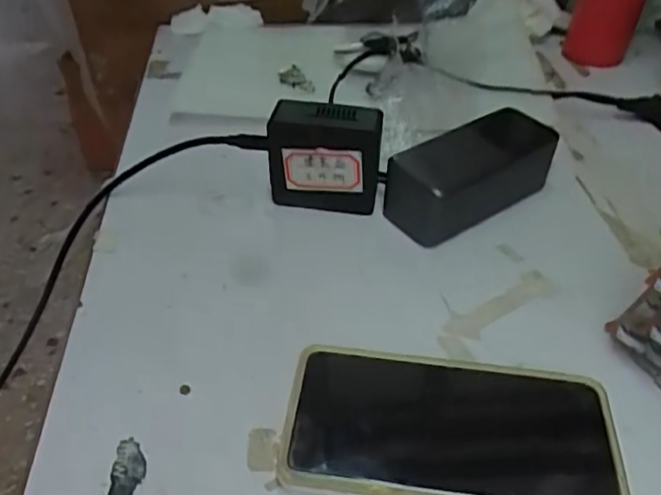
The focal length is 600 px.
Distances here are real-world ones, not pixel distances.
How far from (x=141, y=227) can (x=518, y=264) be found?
0.284 meters

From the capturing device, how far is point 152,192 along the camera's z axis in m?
0.456

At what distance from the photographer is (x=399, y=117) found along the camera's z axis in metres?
0.516

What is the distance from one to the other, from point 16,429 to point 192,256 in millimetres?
931

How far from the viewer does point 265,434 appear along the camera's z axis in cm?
31.4

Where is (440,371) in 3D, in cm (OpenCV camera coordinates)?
(6.1, 6.9, 33.5)

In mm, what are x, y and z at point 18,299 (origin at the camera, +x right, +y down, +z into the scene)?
(-725, 122, 1397)

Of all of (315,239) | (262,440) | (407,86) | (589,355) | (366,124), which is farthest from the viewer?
(407,86)

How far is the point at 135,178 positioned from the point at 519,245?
289 millimetres

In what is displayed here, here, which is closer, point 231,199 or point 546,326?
point 546,326

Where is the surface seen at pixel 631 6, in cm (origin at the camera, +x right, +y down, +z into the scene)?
(32.4, -25.9, 64.5)

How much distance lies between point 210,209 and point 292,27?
352mm

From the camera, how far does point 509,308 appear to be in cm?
38.1

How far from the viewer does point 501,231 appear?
0.431 m

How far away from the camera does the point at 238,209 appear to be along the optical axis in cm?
45.6

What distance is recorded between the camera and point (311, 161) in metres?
0.423

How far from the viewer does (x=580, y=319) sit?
0.380m

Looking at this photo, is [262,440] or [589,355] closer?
[262,440]

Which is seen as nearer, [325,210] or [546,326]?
[546,326]

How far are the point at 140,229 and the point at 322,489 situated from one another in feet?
0.876

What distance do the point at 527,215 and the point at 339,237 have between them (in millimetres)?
143

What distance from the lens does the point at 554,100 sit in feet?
1.901

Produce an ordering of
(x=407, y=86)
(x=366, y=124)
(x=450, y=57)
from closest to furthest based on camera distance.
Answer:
(x=366, y=124) → (x=407, y=86) → (x=450, y=57)
